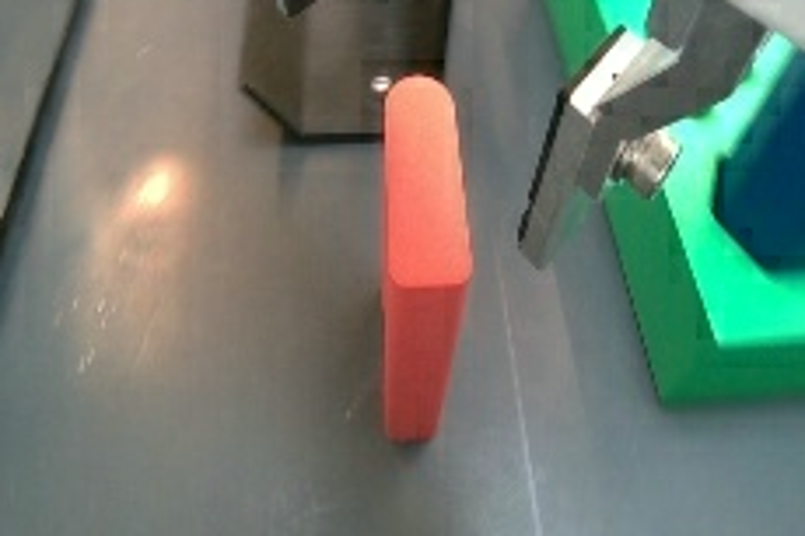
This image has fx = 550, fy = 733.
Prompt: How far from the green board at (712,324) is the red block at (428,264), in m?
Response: A straight line from the red block at (428,264) to the green board at (712,324) would be 0.125 metres long.

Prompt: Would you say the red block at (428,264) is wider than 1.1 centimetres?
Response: yep

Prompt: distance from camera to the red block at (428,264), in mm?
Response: The z-distance from the camera to the red block at (428,264) is 158 millimetres.

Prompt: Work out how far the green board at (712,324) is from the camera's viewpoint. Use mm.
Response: The green board at (712,324) has a depth from the camera of 207 millimetres.

